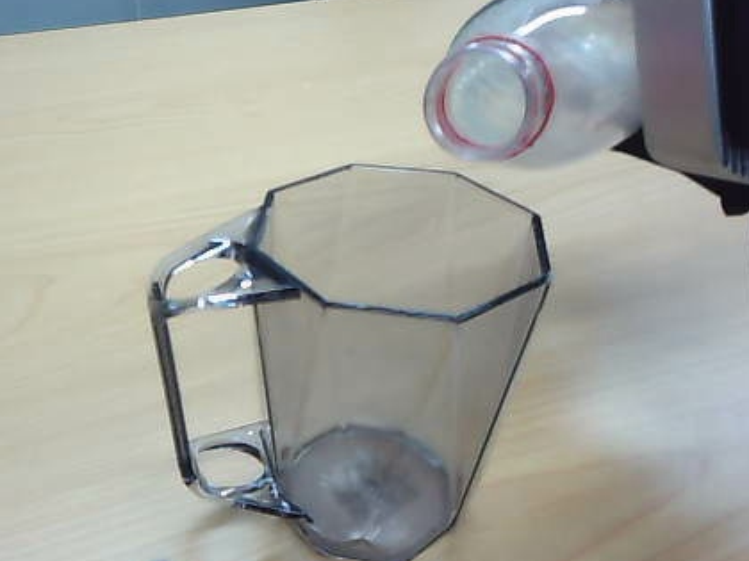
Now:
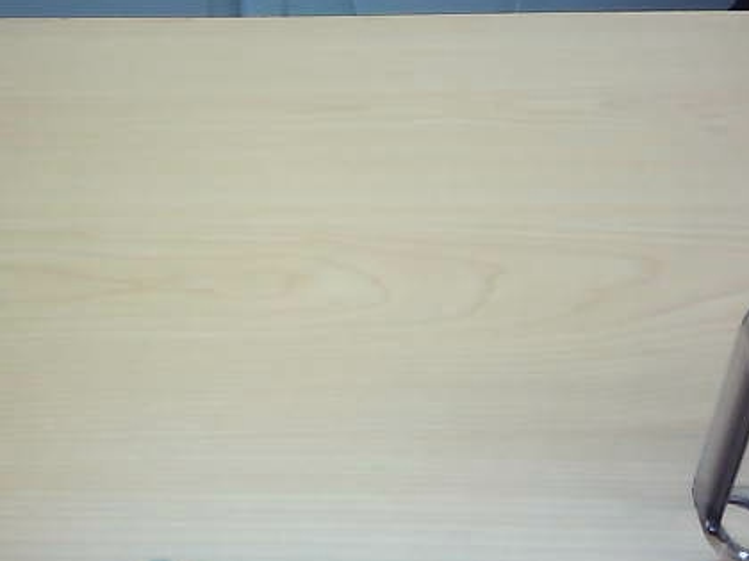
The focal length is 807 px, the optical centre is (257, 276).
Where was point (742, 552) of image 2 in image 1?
[223, 491]
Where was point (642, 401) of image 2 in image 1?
hidden
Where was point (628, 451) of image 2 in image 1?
[156, 424]
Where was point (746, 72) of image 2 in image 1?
[280, 58]
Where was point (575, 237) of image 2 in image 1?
[123, 234]
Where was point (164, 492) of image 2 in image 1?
out of view
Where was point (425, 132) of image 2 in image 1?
out of view
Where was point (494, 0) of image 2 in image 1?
[117, 13]
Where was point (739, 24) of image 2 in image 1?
[278, 16]
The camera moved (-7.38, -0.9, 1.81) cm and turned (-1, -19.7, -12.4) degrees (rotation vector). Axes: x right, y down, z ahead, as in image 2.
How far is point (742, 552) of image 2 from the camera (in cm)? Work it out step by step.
In image 1: (223, 491)
Lens distortion: small
With the camera's turn undone = (223, 491) rotated by (1, 19.7, 12.4) degrees = (459, 501)
Parallax in x = 459 - 742 = -283 px
Pixels from centre = 459 - 257 = 202 px
Depth = (focal length * move right - pixels from centre * move ahead) / parallax = (807 * (-7.38) - 202 * 1.81) / (-283) = (-5955.66 - 365.62) / (-283) = -6321.28 / (-283) = 22.3 cm
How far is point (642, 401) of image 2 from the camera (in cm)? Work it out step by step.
In image 1: hidden, so can't triangulate
Depth ≈ 30.4 cm
